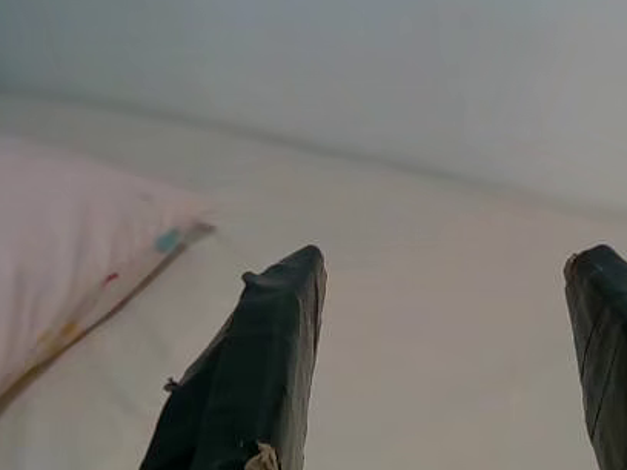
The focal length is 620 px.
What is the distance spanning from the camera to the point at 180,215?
668mm

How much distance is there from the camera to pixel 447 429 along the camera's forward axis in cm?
51.6

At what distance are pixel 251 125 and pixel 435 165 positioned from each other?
0.892ft

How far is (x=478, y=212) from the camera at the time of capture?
790 millimetres

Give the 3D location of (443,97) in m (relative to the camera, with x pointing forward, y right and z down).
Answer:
(0.794, 0.170, -0.180)

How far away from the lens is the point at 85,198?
23.89 inches

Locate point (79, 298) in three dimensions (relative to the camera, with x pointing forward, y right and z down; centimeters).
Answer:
(57.1, -20.2, 5.4)

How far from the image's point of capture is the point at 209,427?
6.7 centimetres

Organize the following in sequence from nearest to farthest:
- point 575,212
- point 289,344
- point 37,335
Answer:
point 289,344 < point 37,335 < point 575,212

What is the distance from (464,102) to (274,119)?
0.272 metres

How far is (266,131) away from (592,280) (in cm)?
83.7

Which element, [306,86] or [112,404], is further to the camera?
[306,86]

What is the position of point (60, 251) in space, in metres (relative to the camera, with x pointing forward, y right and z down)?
(0.560, -0.215, 0.013)

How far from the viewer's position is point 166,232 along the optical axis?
25.74 inches

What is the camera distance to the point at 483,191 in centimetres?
83.4

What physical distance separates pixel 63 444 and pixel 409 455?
26.8cm

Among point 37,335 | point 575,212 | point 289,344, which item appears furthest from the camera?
point 575,212

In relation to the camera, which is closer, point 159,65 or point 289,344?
point 289,344

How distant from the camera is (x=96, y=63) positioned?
0.940 metres

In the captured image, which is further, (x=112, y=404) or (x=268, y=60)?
(x=268, y=60)

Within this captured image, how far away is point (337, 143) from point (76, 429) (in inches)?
19.80

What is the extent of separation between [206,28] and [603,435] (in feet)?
2.786

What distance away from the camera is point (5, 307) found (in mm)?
510
